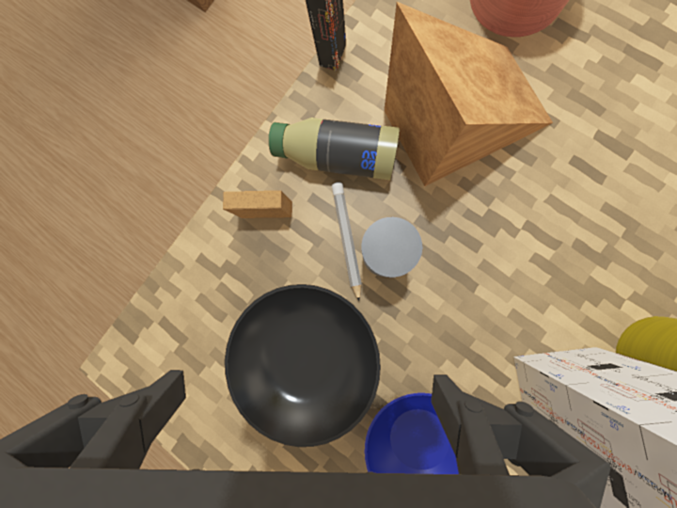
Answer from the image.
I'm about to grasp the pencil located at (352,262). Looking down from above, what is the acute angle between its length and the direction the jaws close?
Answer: Approx. 78 degrees
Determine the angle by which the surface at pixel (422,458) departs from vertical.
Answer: Approx. 90 degrees
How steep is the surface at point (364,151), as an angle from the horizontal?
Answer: Approx. 26 degrees
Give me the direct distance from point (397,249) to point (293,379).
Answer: Approx. 15.9 centimetres
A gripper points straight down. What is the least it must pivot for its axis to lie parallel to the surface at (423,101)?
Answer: Approx. 0 degrees
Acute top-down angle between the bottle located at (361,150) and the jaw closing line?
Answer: Approx. 9 degrees
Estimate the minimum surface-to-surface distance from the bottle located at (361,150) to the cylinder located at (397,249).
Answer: Approx. 4.5 centimetres
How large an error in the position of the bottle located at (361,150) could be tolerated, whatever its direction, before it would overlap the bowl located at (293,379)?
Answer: Approx. 10.3 centimetres
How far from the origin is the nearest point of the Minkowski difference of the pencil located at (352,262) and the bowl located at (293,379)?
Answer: Approx. 1.7 centimetres
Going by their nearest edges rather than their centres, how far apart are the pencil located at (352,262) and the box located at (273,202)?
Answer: Approx. 4.1 centimetres
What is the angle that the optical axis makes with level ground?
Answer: Approx. 83 degrees
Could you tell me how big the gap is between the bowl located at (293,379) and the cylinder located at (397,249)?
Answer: Approx. 3.1 centimetres
